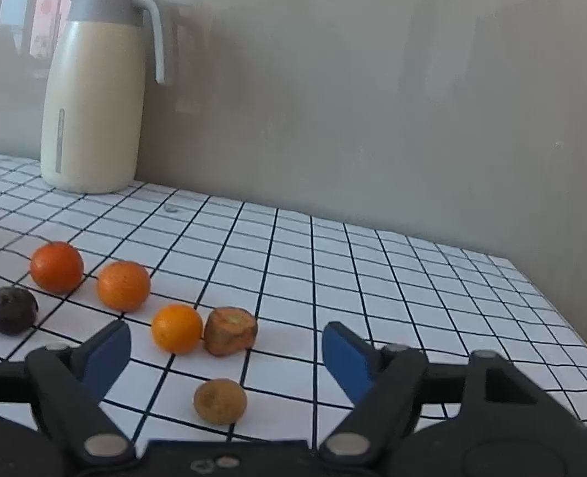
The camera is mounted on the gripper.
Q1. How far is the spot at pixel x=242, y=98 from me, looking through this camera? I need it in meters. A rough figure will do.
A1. 0.54 meters

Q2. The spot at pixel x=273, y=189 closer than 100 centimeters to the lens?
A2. yes

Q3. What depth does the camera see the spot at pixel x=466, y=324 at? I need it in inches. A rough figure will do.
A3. 15 inches

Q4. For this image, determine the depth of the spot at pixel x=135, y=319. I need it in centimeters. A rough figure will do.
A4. 28 centimeters

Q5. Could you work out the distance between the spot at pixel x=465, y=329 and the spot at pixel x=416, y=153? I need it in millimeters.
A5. 280 millimeters

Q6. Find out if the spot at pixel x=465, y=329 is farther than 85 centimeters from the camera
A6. no

